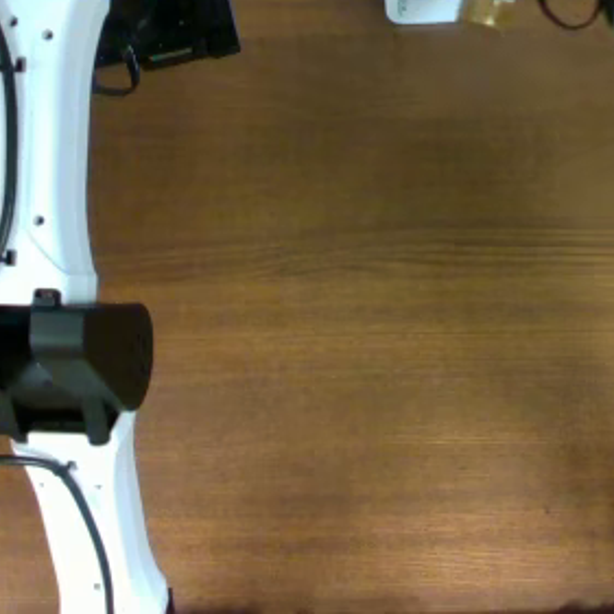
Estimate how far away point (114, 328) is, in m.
0.530
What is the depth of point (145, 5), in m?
0.634
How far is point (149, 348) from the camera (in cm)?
59.3
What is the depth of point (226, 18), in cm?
70.3
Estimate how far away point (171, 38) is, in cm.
67.7
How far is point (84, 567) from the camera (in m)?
0.623
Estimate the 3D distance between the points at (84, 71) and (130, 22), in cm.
11.7
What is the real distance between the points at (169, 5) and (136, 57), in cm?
4.3
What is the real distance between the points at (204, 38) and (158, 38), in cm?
3.1
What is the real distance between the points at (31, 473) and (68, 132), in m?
0.215
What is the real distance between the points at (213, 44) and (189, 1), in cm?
3.4
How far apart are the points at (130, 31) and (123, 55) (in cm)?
3.4
